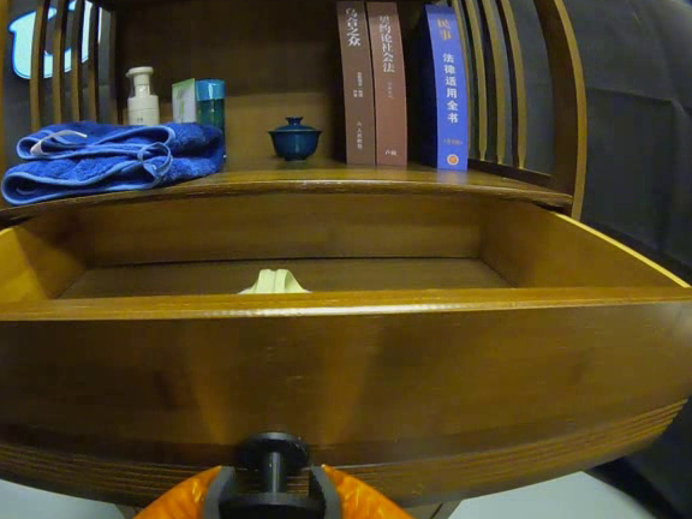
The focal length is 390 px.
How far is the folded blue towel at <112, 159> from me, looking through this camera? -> Roughly 26.1 centimeters from the viewpoint.
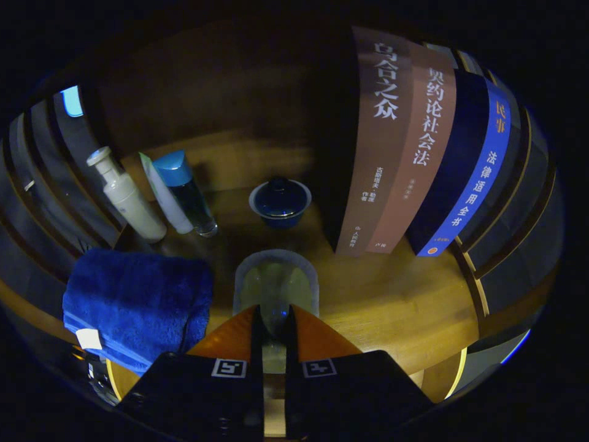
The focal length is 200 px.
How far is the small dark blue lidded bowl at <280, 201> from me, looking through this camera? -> Roughly 22.9 centimeters from the viewpoint.
